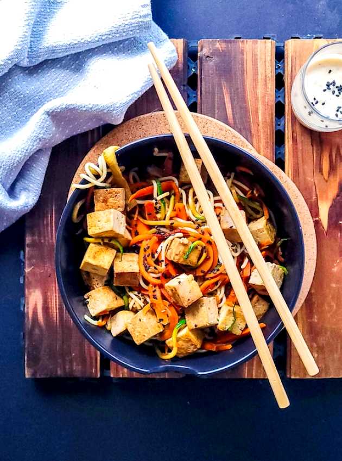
Camera-to-wooden plank at column 241, row 107 range? (Unit: mm) Roughly is fine. Leave out the unit.
Answer:
531
Estimate the cork colored plate at column 225, row 135's real width, not how big it looks in the image. (Unit: mm) Roughly is fine. Leave out the unit.
Answer:
152
Compared to 400 mm, is the navy blue bowl at column 146, row 353 wider? (Y/N)
Answer:
N
Estimate the physical length of the pair of chopsticks at column 218, row 229 from the picture. (Unit: mm) Roughly is fine. Leave out the unit.
Answer:
238
Not the length, the width: how wide is the wooden plank at column 241, row 107? (Unit: mm) Roughly is fine. Leave out the unit.
Answer:
55
